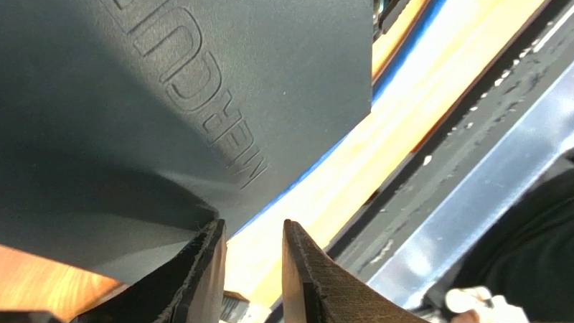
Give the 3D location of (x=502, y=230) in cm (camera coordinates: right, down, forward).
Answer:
(40.7, 13.1, 90.9)

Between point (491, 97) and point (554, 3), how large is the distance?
71 mm

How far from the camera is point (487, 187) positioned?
552 millimetres

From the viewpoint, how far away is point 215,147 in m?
0.12

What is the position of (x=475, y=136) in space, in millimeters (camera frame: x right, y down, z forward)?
(147, -19, 378)

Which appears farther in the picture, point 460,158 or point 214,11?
point 460,158

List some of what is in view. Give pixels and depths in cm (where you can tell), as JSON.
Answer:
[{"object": "blue cable", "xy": [420, 26]}, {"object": "switch", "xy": [56, 73], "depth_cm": 7.3}]

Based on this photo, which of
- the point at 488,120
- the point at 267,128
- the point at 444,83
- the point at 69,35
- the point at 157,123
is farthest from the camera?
the point at 488,120

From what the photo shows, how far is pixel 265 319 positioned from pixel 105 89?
11.54 inches

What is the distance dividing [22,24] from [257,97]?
60 mm

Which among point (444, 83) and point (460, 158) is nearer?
point (444, 83)

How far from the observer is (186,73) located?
3.68 inches

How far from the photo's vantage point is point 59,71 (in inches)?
2.87

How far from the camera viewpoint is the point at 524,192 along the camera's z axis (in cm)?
85.2

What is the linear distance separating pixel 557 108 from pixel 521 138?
63mm

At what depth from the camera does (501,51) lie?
31.4 centimetres

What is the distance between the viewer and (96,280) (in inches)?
6.68

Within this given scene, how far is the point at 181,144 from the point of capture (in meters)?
0.11
